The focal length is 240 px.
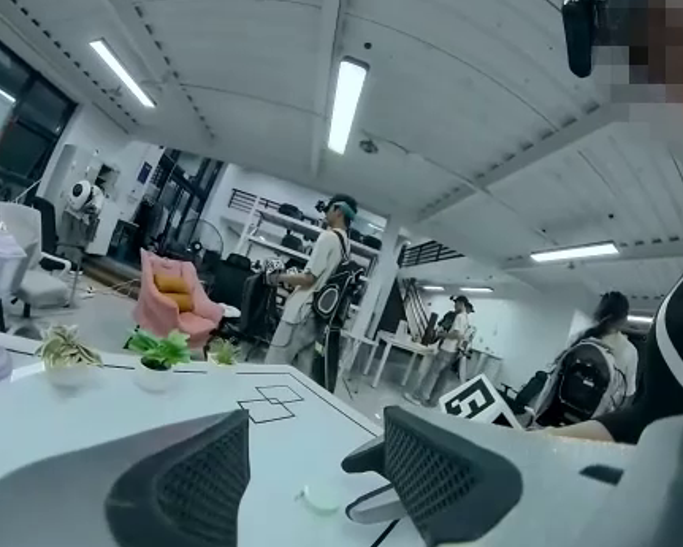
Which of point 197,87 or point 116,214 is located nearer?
point 197,87

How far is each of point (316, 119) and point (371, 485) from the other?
114.87 inches

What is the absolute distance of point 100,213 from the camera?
2.932 meters

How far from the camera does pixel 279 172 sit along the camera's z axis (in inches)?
154.26

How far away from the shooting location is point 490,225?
11.598 ft

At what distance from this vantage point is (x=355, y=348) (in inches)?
140.93

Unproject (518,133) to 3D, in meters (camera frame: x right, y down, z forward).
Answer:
(1.619, -1.283, 1.793)

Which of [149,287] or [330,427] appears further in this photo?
[149,287]

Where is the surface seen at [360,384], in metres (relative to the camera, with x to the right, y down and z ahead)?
(0.294, 1.596, 3.246)

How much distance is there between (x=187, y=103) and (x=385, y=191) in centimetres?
327.3

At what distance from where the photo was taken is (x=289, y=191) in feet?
15.636

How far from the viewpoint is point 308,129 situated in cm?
282.6

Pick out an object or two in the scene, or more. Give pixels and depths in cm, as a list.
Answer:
- tape measure (319, 497): 23.0 cm

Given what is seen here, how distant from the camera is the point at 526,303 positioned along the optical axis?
4.508m

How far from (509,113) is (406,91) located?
0.902 meters

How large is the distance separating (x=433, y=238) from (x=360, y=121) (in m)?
2.540

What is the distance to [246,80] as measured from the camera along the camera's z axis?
7.048ft

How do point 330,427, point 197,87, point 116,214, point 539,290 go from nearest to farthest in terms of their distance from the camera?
point 330,427, point 197,87, point 116,214, point 539,290
